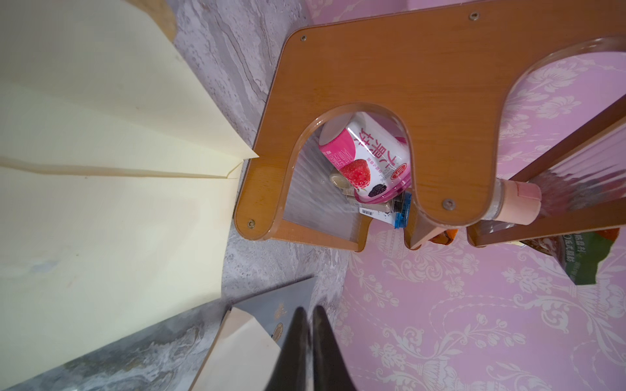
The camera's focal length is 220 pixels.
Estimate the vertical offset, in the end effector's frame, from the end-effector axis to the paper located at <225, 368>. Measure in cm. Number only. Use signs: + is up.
-14.1

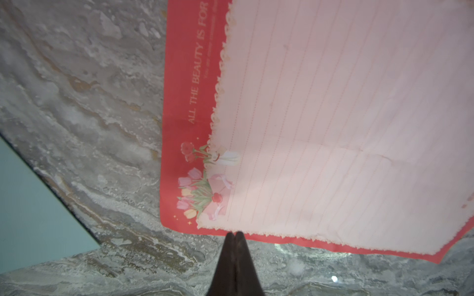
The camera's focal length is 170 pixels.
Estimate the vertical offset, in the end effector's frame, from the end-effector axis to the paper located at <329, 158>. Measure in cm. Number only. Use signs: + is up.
3.1

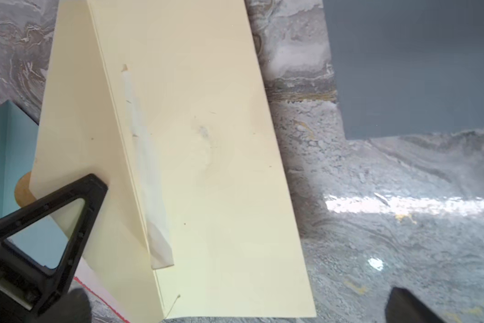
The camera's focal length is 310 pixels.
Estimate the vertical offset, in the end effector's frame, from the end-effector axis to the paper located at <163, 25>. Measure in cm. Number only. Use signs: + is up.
5.5

